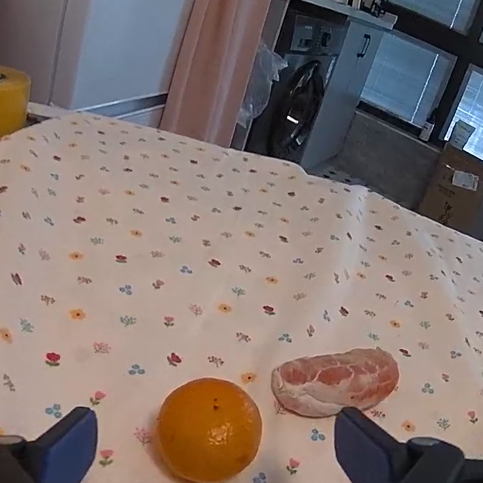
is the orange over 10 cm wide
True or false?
False.

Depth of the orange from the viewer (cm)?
17.2 cm.

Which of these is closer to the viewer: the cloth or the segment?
The segment.

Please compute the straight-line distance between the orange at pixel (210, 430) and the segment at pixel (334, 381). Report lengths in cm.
7.4 cm.

